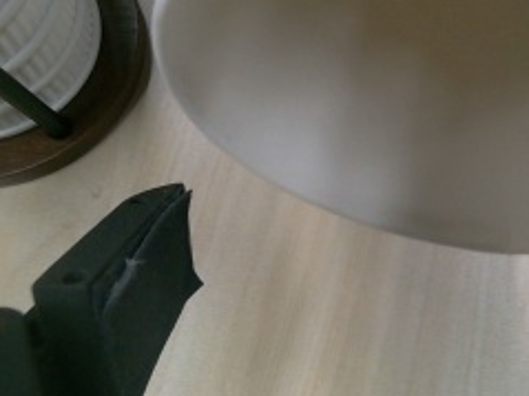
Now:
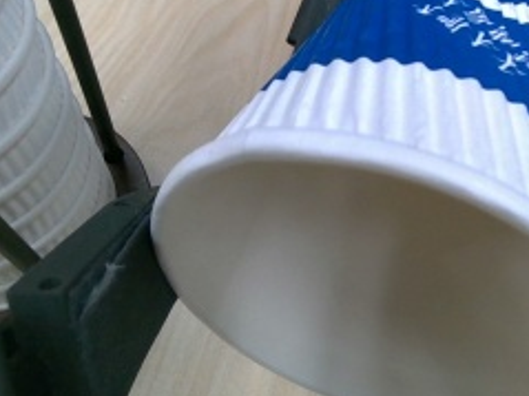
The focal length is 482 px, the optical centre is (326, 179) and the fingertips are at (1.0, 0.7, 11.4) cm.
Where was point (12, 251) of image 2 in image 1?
[10, 95]
